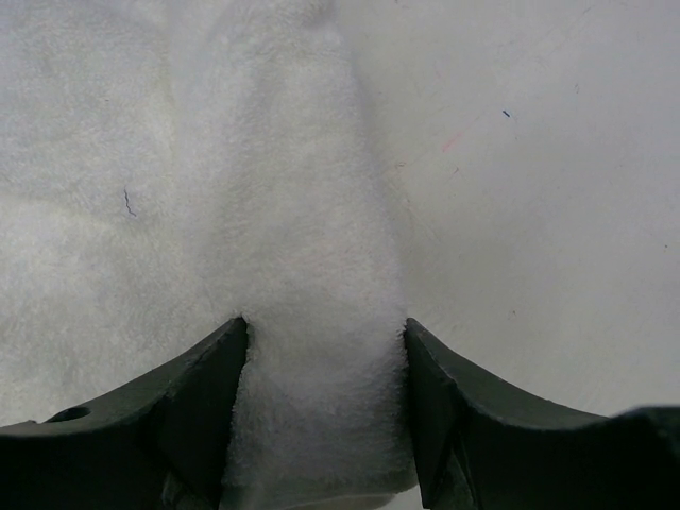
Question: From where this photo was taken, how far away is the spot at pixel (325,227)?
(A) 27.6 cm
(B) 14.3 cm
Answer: B

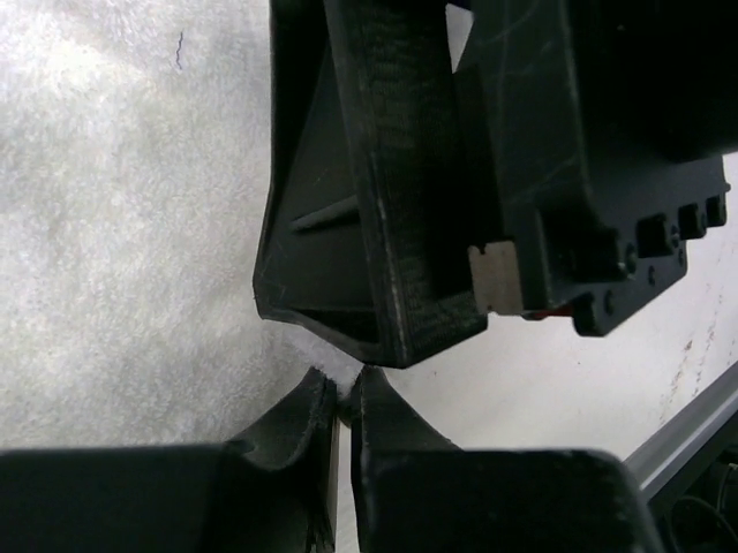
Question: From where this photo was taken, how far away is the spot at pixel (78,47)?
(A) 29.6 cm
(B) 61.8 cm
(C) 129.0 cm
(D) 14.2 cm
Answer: D

